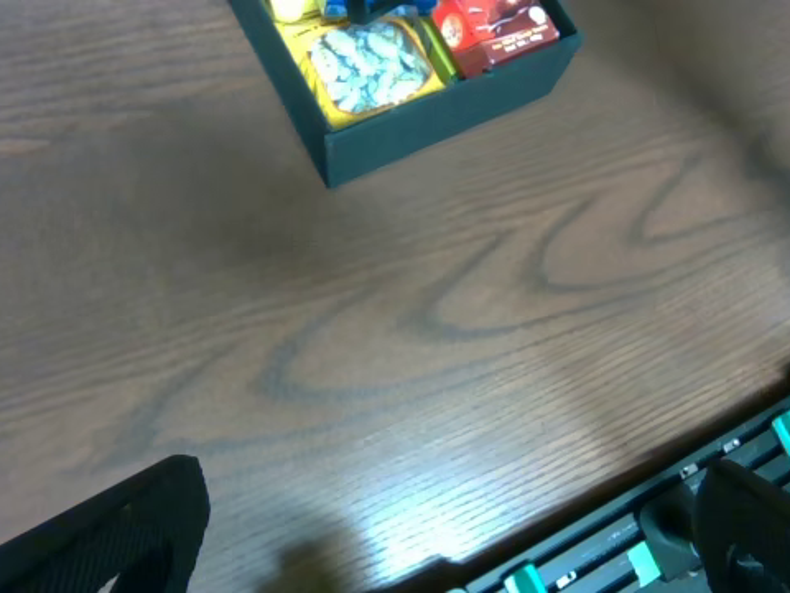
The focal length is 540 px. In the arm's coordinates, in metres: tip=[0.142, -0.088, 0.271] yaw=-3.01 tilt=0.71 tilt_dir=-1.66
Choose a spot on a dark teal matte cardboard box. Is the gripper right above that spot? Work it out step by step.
Dark teal matte cardboard box: pixel (356, 149)
Going straight down, the gripper lands at: (366, 441)
Error right in the image: about -0.018 m
Error up in the image: about 0.192 m
Image right, in the arm's axes = (cos(yaw), sin(yaw)) = (cos(-3.01), sin(-3.01)) = (-0.991, -0.131)
Image up, in the arm's axes = (-sin(yaw), cos(yaw)) = (0.131, -0.991)
Move = error right * image right + error up * image up = -0.018 * (-0.991, -0.131) + 0.192 * (0.131, -0.991) = (0.043, -0.188) m
Goal = tip + move = (0.142, -0.088) + (0.043, -0.188) = (0.185, -0.276) m
Length of the move = sqrt(0.043^2 + (-0.188)^2) = 0.193 m
Lined up (within 0.02 m)? 0.193 >= 0.02, so no
